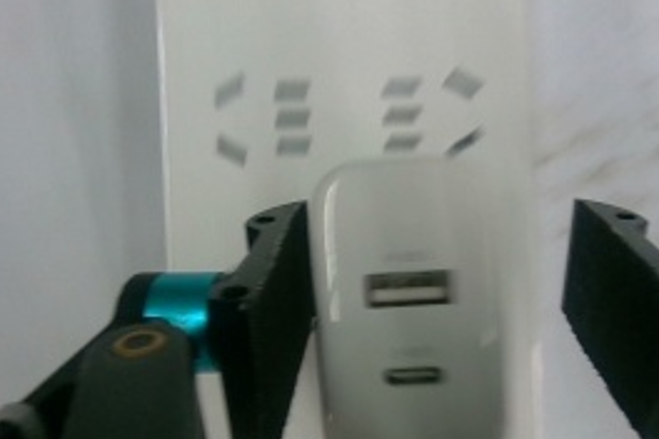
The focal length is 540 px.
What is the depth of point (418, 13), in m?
0.126
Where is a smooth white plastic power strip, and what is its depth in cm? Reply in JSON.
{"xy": [333, 68], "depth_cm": 12.6}
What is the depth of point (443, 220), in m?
0.104
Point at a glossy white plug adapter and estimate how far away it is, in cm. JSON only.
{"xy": [410, 325], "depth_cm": 10.5}
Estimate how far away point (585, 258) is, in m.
0.101
